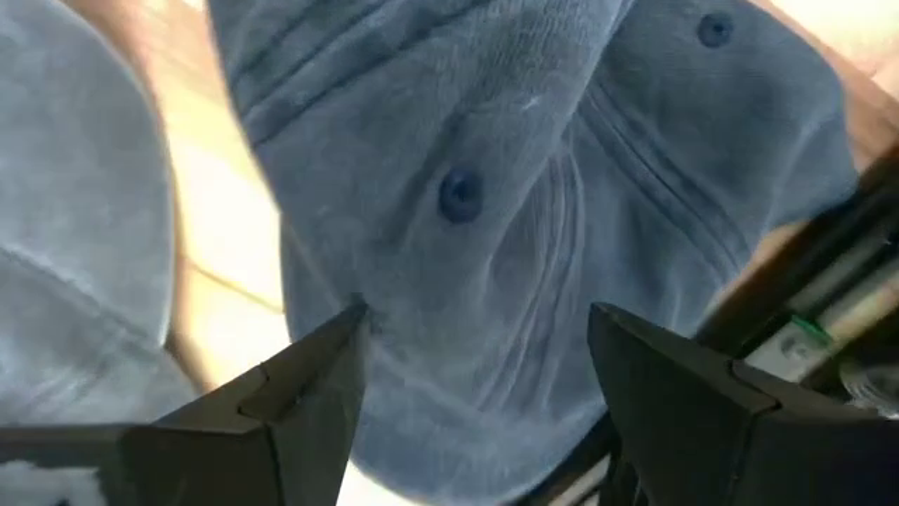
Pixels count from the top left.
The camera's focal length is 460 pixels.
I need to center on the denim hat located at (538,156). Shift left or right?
right
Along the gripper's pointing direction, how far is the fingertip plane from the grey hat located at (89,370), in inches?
roughly 1.8 in
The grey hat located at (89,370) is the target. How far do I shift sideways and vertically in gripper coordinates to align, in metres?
0.142 m left; 0.045 m down
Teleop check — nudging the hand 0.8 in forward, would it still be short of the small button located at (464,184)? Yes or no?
yes
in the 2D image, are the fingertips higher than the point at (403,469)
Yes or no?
yes
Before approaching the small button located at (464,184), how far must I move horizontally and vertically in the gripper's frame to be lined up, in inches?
0.2 in left; 1.0 in up
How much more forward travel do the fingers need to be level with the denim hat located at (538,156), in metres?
roughly 0.040 m
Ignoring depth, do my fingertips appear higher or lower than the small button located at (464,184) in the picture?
lower
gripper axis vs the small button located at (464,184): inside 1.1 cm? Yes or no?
no
